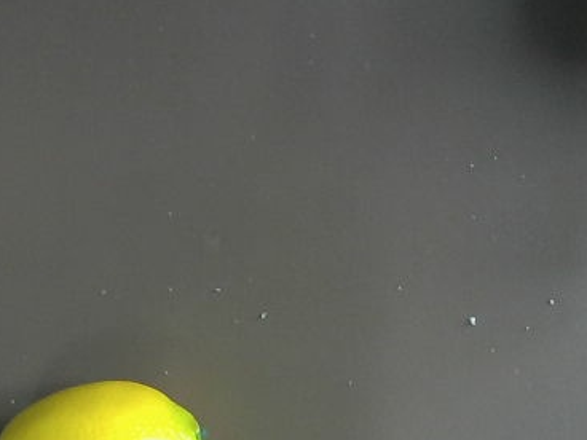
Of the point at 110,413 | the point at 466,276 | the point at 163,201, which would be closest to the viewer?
the point at 110,413

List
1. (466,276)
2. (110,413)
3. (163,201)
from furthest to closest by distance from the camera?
(163,201) > (466,276) > (110,413)

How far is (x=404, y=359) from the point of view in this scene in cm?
34.3

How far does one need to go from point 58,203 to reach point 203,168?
0.238ft

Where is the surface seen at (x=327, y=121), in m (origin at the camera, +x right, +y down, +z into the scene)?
(0.016, -0.046, 0.349)

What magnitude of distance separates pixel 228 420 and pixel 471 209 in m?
0.15

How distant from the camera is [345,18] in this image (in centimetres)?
34.7

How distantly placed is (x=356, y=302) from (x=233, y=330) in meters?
0.06

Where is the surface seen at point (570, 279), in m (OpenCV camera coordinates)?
(0.128, 0.028, 0.330)

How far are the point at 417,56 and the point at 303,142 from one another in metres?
0.07

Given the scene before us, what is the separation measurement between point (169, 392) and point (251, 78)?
0.509 feet

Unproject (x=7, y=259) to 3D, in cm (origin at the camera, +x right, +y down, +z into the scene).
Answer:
(-13.7, 1.9, 37.3)

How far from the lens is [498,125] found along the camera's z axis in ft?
1.10

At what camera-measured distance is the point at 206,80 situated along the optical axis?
14.10 inches

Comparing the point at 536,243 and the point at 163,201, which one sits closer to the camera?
the point at 536,243

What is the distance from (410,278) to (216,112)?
0.398 ft

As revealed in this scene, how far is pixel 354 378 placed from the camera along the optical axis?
0.35 meters

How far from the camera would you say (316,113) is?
13.76 inches

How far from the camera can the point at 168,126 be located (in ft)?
1.18

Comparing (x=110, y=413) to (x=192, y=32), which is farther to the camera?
(x=192, y=32)

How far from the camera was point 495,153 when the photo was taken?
13.23 inches

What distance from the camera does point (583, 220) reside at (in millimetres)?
330
